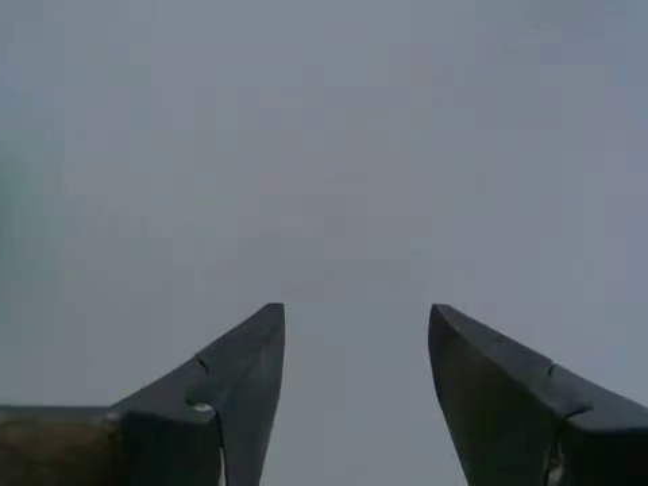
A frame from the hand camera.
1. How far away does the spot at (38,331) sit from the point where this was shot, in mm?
197 mm.
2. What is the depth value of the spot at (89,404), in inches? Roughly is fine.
8 in.
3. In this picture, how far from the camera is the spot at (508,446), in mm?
63 mm.
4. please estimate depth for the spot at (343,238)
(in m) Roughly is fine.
0.22 m.
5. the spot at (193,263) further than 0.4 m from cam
No.
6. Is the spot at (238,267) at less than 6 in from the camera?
No.
